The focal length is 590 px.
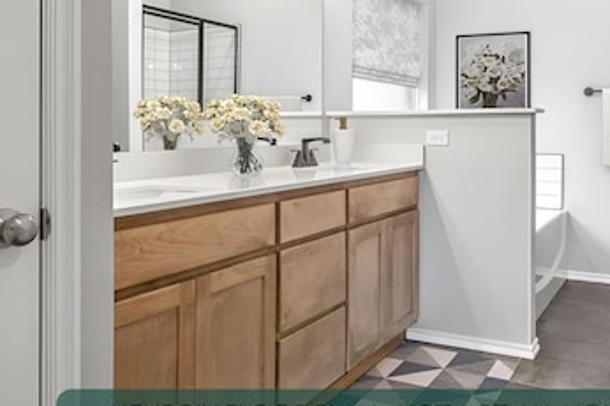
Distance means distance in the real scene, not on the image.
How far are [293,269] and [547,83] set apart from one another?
290 cm

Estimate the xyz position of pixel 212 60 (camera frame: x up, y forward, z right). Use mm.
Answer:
(618, 2599, -392)

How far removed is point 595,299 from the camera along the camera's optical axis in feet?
11.8

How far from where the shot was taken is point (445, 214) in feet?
9.61

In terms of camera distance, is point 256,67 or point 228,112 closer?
point 228,112

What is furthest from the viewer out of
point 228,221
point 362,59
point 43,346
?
point 362,59

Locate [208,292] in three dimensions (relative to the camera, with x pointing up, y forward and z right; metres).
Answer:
(-0.24, 1.73, -0.25)

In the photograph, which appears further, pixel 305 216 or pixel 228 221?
pixel 305 216

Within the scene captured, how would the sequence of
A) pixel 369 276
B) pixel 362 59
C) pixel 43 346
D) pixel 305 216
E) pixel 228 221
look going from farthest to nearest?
pixel 362 59 → pixel 369 276 → pixel 305 216 → pixel 228 221 → pixel 43 346

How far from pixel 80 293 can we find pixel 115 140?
3.39ft

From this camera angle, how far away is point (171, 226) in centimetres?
160

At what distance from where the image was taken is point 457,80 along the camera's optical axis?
175 inches

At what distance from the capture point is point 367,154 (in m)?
3.13

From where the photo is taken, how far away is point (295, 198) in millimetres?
2071

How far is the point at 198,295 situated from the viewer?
170cm

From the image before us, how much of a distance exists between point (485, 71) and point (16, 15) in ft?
12.4

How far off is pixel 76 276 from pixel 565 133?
3680mm

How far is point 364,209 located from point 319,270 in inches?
15.9

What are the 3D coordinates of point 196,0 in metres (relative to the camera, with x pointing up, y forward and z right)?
(0.85, 2.49, -0.45)

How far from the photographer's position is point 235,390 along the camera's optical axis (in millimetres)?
1861

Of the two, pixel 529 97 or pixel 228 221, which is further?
pixel 529 97

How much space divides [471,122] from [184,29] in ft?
4.53

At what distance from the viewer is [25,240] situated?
115 centimetres
